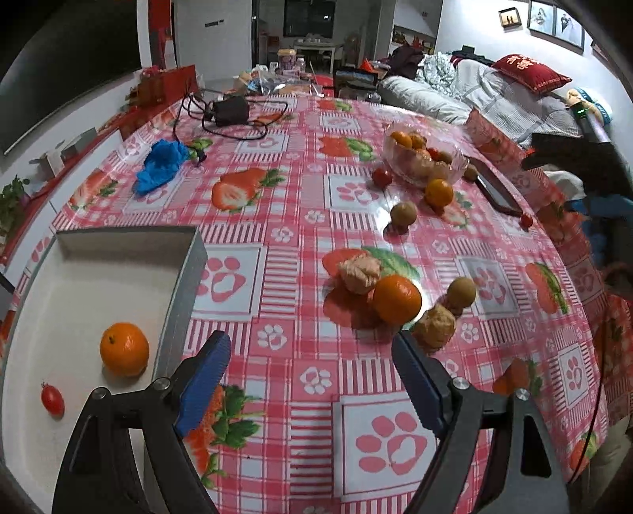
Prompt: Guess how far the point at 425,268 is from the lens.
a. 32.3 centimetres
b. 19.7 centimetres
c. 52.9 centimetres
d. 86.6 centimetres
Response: b

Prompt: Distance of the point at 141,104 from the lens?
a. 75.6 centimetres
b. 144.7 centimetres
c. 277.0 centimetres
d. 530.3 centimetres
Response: b

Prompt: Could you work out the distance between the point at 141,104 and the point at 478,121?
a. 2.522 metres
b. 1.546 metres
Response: a

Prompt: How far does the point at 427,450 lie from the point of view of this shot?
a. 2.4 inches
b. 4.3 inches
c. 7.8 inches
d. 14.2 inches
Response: b

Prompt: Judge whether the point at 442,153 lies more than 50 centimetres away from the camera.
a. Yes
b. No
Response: b

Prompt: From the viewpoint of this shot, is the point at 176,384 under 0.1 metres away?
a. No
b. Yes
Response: b

